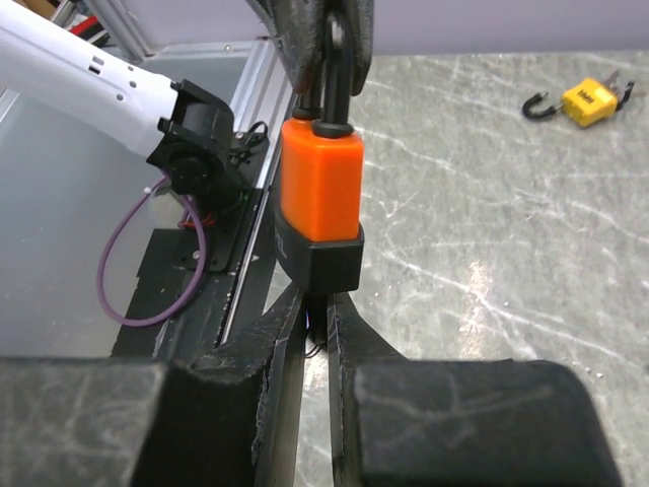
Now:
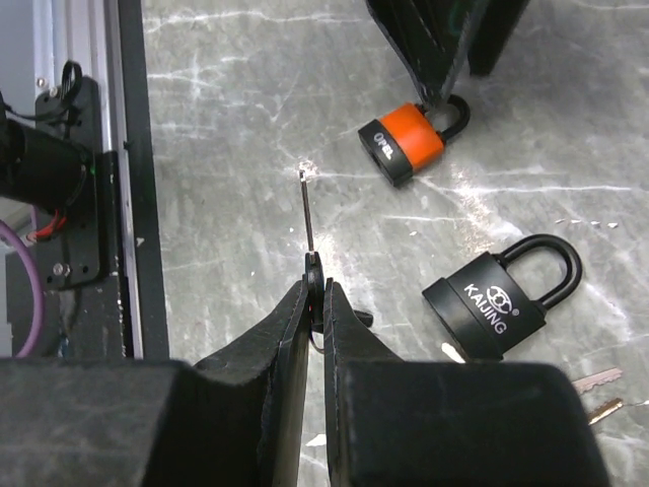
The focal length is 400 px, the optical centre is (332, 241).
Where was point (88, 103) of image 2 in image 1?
[259, 152]
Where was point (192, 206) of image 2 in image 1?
hidden
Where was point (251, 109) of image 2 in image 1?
[375, 202]
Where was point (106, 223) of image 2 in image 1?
[240, 236]
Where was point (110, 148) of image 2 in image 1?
[261, 186]
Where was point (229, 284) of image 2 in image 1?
hidden
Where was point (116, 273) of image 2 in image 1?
[233, 273]
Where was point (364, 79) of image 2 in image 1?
[460, 215]
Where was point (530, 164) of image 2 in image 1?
[555, 314]
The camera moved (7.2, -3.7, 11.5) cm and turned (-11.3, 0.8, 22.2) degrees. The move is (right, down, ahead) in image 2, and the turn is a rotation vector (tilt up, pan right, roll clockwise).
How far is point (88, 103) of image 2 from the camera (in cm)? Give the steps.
In image 1: (259, 152)
Lens distortion: small
Without the rotation = (259, 152) rotated by (11.3, -0.8, -22.2) degrees = (203, 105)
Disparity in x = 203 - 88 = 115 px
Pixels from centre = 203 - 332 = -129 px
Depth = (focal length × move right - pixels from centre × move ahead) / disparity = (400 × 7.2 - (-129) × 11.5) / 115 = (2880 - (-1483.5)) / 115 = 4363.5 / 115 = 37.9 cm
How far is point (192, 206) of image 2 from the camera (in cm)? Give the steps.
In image 1: hidden, so can't triangulate
Estimated depth ≈ 33.0 cm
